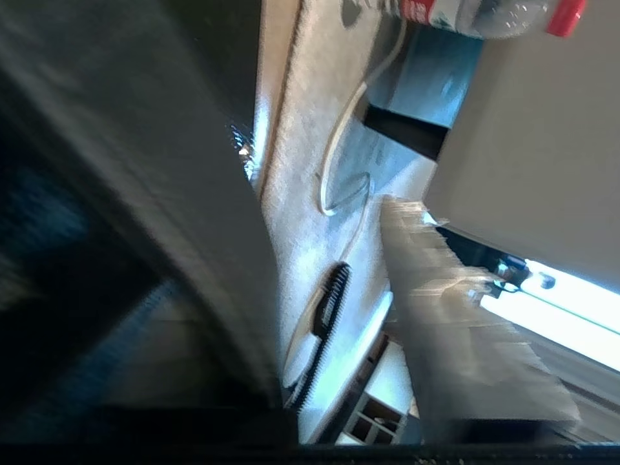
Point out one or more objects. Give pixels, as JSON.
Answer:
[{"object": "dark case", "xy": [22, 226]}]

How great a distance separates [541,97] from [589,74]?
0.149 feet

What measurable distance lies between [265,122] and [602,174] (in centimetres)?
38.2

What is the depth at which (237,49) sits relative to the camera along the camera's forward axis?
307mm

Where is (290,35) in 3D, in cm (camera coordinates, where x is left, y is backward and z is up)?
(1.8, -35.7, 16.9)

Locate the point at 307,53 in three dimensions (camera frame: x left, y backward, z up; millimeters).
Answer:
(3, -393, 168)

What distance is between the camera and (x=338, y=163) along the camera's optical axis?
0.553 meters

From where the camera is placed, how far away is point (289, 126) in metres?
0.414

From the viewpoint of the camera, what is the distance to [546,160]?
19.98 inches

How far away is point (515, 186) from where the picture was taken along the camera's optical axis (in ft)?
1.750

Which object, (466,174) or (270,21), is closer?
(270,21)

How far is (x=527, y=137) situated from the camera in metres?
0.507

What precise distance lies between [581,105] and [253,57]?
0.366 meters

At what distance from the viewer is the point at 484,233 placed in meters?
0.561

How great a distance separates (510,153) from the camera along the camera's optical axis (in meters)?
0.523

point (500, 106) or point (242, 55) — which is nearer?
point (242, 55)

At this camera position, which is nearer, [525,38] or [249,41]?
[249,41]

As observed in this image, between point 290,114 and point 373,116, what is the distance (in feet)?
0.706
